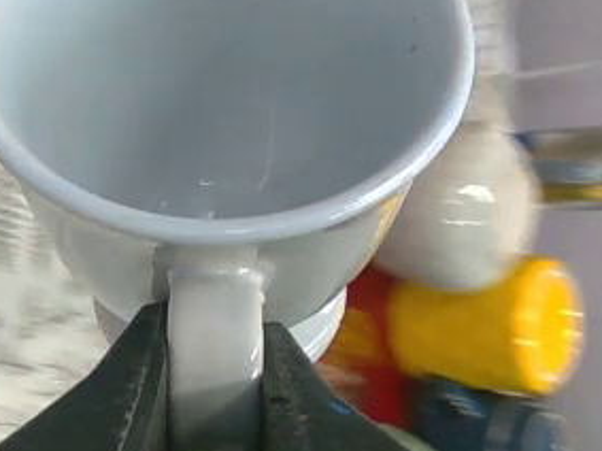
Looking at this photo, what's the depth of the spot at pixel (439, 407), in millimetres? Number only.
526

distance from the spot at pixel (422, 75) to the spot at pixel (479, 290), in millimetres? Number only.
334

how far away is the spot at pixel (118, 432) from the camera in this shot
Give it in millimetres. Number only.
89

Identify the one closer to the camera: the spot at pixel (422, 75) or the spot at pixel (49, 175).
spot at pixel (49, 175)

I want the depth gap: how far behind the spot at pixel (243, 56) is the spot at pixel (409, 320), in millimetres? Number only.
348

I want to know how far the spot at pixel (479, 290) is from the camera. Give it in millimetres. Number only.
472

